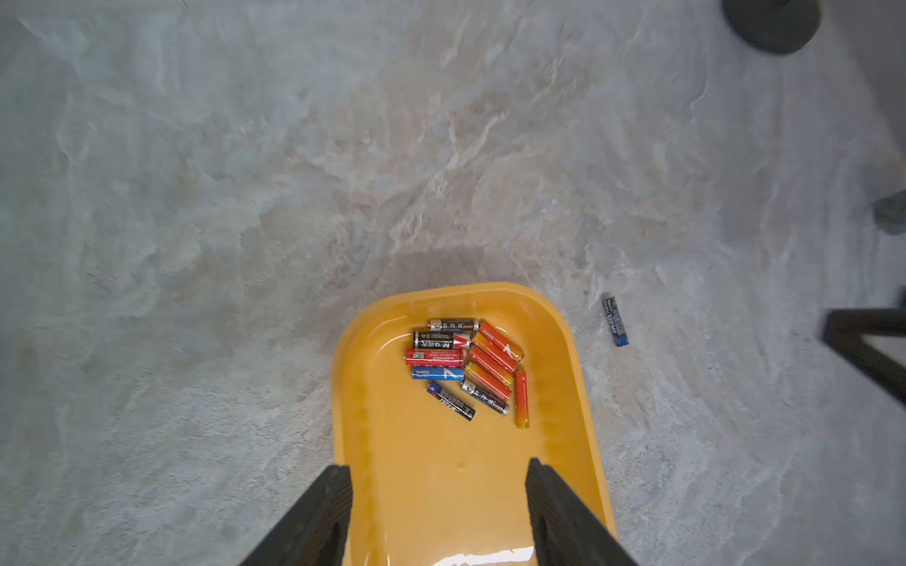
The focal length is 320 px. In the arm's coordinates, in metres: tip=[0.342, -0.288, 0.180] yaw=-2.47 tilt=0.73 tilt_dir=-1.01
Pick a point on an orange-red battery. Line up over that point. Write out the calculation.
Orange-red battery: at (486, 328)
Spot straight below the gripper: (422, 415)
Error right in the image ≈ 0.051 m
Error up in the image ≈ 0.063 m
Image right, in the arm's axes = (cos(yaw), sin(yaw)) = (cos(-2.47), sin(-2.47)) = (-0.783, -0.622)
Image up, in the arm's axes = (-sin(yaw), cos(yaw)) = (0.622, -0.783)
Move = error right × image right + error up × image up = 0.051 × (-0.783, -0.622) + 0.063 × (0.622, -0.783) = (-0.001, -0.081) m
New position = tip + move = (0.342, -0.288) + (-0.001, -0.081) = (0.341, -0.369) m
Length of the move = √((-0.001)² + (-0.081)²) = 0.081 m
Already lined up (within 0.02 m)? 0.081 ≥ 0.02, so no
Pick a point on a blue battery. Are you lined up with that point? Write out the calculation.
Blue battery: at (441, 374)
Spot straight below the gripper: (422, 415)
Error right in the image ≈ 0.014 m
Error up in the image ≈ 0.029 m
Image right, in the arm's axes = (cos(yaw), sin(yaw)) = (cos(-2.47), sin(-2.47)) = (-0.783, -0.622)
Image up, in the arm's axes = (-sin(yaw), cos(yaw)) = (0.622, -0.783)
Move = error right × image right + error up × image up = 0.014 × (-0.783, -0.622) + 0.029 × (0.622, -0.783) = (0.007, -0.031) m
New position = tip + move = (0.342, -0.288) + (0.007, -0.031) = (0.349, -0.319) m
Length of the move = √(0.007² + (-0.031)²) = 0.032 m
Lined up (within 0.02 m)? 0.032 ≥ 0.02, so no
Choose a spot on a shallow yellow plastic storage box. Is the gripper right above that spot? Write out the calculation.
Shallow yellow plastic storage box: at (439, 468)
Spot straight below the gripper: (422, 415)
Error right in the image ≈ 0.014 m
Error up in the image ≈ -0.038 m
Image right, in the arm's axes = (cos(yaw), sin(yaw)) = (cos(-2.47), sin(-2.47)) = (-0.783, -0.622)
Image up, in the arm's axes = (-sin(yaw), cos(yaw)) = (0.622, -0.783)
Move = error right × image right + error up × image up = 0.014 × (-0.783, -0.622) + (-0.038) × (0.622, -0.783) = (-0.035, 0.021) m
New position = tip + move = (0.342, -0.288) + (-0.035, 0.021) = (0.307, -0.267) m
Length of the move = √((-0.035)² + 0.021²) = 0.041 m
Lined up (within 0.02 m)? 0.041 ≥ 0.02, so no
